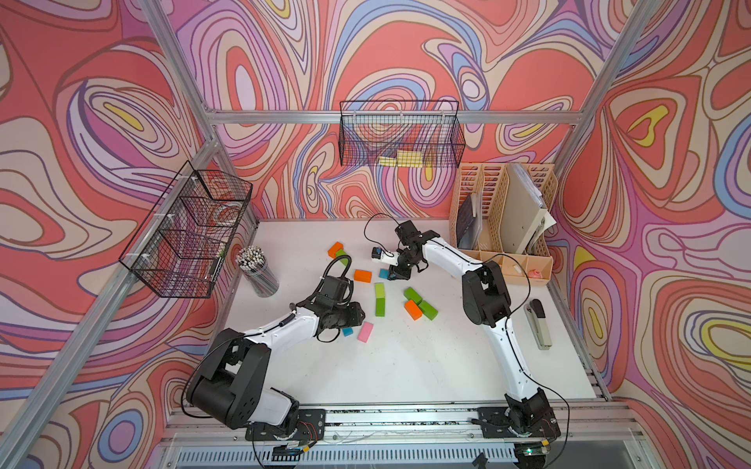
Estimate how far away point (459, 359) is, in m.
0.87
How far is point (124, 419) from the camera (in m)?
0.62
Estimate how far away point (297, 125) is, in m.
0.96
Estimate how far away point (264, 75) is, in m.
0.84
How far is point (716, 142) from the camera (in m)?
0.57
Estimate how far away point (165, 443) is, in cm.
73.6
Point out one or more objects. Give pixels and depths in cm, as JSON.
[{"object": "green block", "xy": [379, 304], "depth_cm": 97.4}, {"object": "aluminium front rail", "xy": [605, 423], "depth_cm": 76.7}, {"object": "dark tablet in organizer", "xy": [469, 228], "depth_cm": 106.0}, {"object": "white folder in organizer", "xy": [525, 216], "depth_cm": 88.3}, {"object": "pink block", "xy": [366, 328], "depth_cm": 92.0}, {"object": "green block", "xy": [430, 312], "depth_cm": 93.9}]
